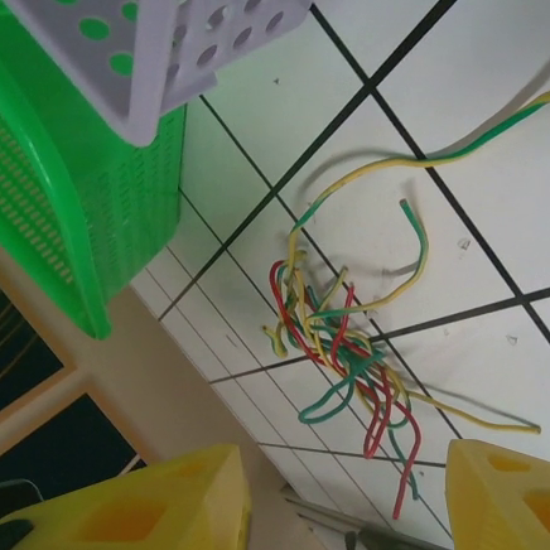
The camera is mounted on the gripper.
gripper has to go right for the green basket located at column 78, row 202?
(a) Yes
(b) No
b
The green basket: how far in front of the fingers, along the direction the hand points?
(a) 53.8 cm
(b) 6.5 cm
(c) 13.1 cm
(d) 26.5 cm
c
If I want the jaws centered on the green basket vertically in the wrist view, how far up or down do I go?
1.0 cm up
